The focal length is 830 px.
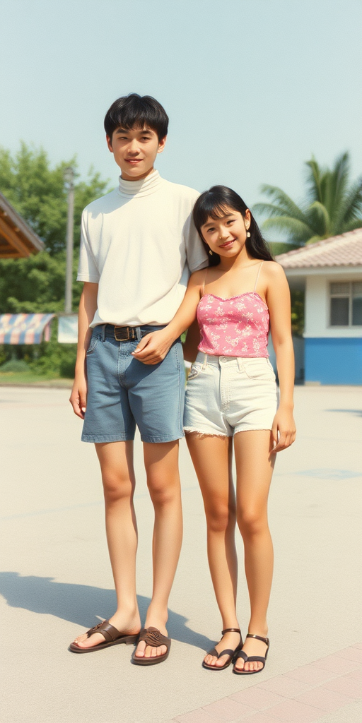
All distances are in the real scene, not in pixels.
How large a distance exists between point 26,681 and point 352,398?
16.9 m

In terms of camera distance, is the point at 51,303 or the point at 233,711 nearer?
the point at 233,711

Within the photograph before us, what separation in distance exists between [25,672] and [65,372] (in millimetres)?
27451

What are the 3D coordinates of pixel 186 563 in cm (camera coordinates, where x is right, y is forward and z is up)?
(3, 450, -109)

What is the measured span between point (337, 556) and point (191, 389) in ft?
6.42

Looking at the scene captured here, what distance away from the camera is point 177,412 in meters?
3.17

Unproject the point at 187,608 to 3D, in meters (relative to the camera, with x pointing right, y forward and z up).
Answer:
(0.03, 3.73, -1.11)

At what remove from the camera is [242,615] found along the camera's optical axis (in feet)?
11.9

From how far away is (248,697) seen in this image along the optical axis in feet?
8.93

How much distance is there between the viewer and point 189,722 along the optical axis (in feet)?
8.25

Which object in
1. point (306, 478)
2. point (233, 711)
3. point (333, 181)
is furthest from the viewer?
point (333, 181)

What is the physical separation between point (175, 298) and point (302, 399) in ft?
50.6

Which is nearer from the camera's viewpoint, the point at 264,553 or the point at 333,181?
the point at 264,553

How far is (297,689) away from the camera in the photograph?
9.15ft

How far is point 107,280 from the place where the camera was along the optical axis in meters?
3.25

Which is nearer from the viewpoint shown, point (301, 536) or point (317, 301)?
point (301, 536)

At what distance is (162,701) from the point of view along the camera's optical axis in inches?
106

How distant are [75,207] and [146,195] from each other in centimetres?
3589

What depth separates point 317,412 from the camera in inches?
578

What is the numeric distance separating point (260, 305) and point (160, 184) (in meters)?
0.66

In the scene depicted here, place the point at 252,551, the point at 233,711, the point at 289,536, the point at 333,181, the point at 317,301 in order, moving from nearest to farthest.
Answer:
the point at 233,711 < the point at 252,551 < the point at 289,536 < the point at 317,301 < the point at 333,181

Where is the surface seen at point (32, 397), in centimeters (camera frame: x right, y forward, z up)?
(-354, 1978, -85)

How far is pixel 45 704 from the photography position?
2.67 meters
